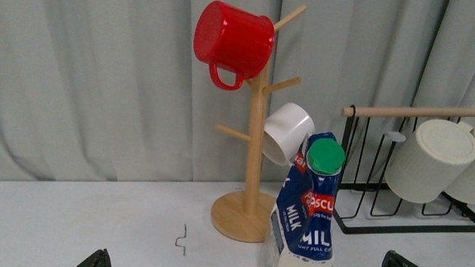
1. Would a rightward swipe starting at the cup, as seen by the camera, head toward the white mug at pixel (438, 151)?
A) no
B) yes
B
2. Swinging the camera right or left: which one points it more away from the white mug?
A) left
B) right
A
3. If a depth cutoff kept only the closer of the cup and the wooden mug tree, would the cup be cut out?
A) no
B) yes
A
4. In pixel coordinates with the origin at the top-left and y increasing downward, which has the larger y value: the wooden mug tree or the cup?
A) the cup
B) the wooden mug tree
B
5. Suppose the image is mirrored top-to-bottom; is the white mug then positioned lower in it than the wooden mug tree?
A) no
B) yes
B
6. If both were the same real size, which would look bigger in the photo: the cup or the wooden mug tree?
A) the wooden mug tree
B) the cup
B
